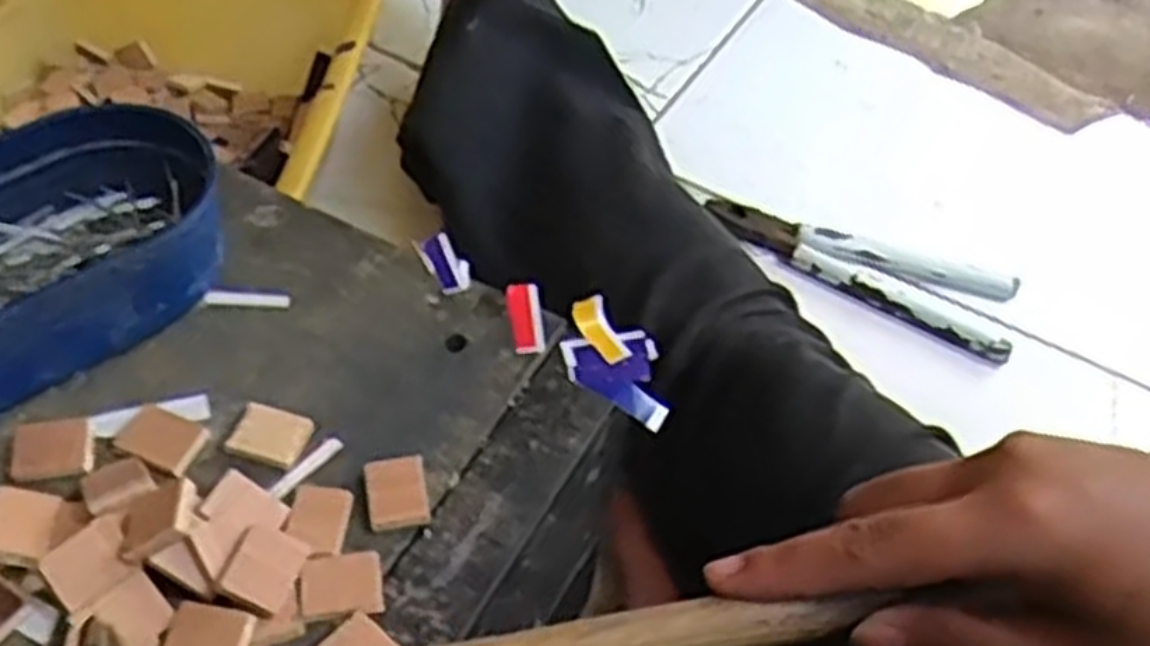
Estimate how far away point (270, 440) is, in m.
0.37
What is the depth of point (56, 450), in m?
0.36
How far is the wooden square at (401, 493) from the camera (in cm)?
36.0
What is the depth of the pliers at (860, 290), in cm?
74.5
